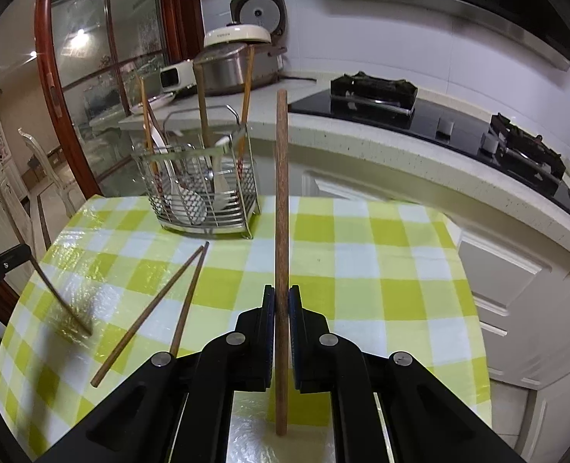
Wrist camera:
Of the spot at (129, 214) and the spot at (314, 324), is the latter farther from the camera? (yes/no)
no
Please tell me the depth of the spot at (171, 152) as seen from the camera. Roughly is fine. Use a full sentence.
The distance from the camera to the spot at (171, 152) is 239 mm.
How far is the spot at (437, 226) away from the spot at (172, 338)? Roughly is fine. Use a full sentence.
The vector from the spot at (437, 226) to the spot at (172, 338) has a length of 414 mm.
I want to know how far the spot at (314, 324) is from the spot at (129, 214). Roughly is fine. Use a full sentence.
The real-world distance between the spot at (314, 324) and the spot at (129, 214) is approximately 461 mm.
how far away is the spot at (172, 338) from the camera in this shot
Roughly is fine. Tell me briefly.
The depth of the spot at (172, 338) is 228 mm.
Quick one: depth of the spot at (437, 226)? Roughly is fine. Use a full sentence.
The spot at (437, 226) lies at roughly 334 mm from the camera.
